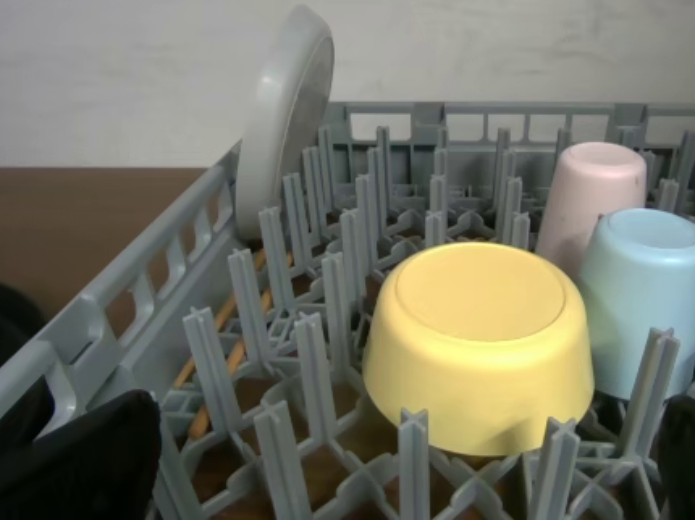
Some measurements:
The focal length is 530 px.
If the bowl located at (479, 341) were knocked straight sideways toward the farther of the photo's left and right edges, which edge would it head for, left or right? Answer in JSON.
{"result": "left"}
Which side, right or left, should the arm veer to deliberately nudge the bowl located at (479, 341)? Answer in JSON.
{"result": "right"}
